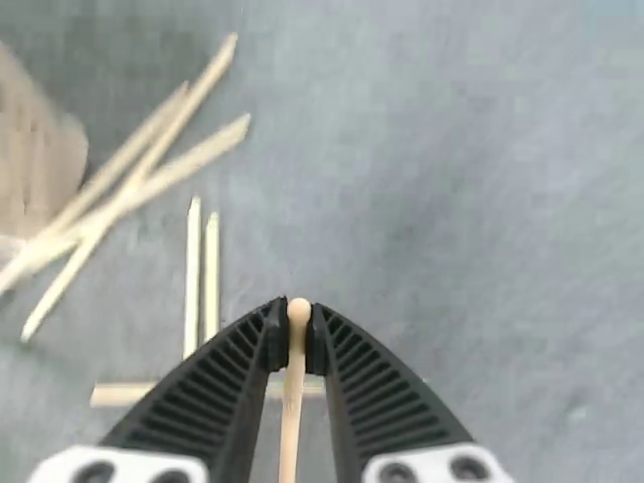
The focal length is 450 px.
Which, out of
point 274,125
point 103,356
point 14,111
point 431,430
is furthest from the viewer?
point 274,125

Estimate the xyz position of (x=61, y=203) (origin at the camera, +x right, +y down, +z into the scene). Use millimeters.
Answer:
(-144, -20, 243)

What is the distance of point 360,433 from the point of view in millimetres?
85

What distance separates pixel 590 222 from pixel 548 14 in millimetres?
162

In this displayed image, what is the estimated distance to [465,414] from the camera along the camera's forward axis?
29.1 cm

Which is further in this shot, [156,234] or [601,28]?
[601,28]

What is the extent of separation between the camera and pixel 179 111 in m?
0.27

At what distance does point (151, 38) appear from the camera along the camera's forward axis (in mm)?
272

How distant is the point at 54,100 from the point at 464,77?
0.26m

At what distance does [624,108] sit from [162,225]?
350 millimetres

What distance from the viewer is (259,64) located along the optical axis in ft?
0.94

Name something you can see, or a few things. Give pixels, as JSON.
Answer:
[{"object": "wooden chopstick", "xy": [293, 404]}]

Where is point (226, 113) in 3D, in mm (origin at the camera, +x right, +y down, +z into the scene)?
(-64, -79, 278)

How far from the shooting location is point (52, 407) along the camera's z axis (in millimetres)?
238

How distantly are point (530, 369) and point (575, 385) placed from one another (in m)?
0.04

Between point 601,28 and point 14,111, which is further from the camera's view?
point 601,28

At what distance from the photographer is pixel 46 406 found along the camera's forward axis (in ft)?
0.78

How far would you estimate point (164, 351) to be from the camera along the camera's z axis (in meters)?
0.26
